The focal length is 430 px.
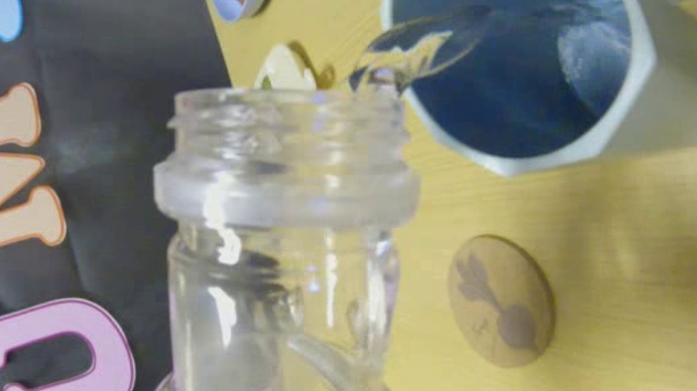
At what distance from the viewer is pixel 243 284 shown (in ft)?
0.215

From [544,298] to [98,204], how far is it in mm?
711

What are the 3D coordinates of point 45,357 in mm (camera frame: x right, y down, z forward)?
(-554, 314, 604)

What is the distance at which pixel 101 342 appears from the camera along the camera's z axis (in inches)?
25.69

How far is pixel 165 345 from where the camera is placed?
70.0 cm

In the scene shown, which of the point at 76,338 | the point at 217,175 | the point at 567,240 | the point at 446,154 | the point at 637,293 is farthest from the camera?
the point at 76,338

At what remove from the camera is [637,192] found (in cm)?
16.0

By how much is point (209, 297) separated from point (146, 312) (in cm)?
74.2

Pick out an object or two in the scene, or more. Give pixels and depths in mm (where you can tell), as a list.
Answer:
- bottle (274, 359): 67 mm
- cup (542, 36)

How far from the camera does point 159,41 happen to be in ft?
2.415

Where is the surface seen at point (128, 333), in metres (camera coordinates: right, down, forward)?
(-0.397, 0.274, 0.675)

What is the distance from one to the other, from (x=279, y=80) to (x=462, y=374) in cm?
36.9

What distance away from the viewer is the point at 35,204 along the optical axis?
628 mm

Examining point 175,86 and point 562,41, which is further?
point 175,86

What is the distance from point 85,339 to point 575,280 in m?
0.776

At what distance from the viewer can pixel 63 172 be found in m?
0.654

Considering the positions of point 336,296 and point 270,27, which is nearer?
point 336,296

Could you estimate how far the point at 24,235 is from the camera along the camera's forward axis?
61.5 cm
